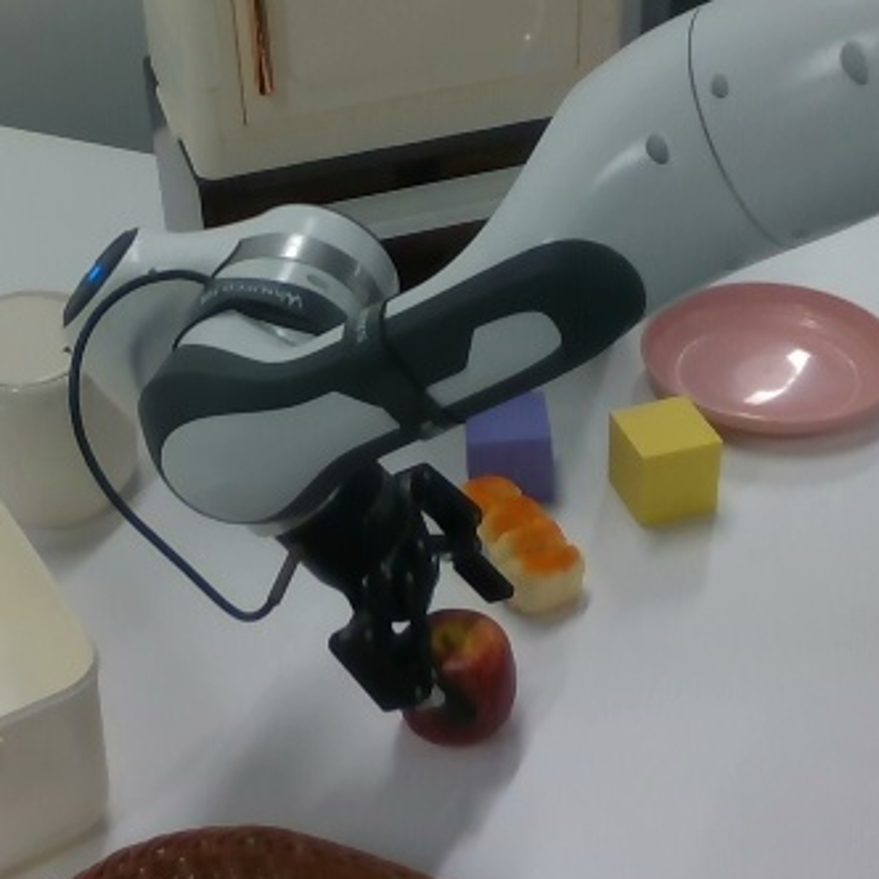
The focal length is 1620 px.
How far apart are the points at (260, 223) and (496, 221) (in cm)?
17.3
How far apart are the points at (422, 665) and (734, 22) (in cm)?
44.2
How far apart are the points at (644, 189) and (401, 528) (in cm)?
32.6
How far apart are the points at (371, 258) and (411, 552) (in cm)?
21.9
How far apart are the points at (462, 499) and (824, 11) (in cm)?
46.1
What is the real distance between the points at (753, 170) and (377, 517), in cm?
35.0
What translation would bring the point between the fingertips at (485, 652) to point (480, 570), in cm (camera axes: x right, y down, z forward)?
-0.1, -4.7, 1.8
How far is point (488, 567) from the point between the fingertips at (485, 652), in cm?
5.1
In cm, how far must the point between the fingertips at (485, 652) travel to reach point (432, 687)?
6.6
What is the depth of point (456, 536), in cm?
98.1
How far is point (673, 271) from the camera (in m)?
0.670
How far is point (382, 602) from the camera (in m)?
0.925
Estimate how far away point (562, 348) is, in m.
0.679
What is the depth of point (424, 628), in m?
0.933
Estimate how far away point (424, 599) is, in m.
0.951
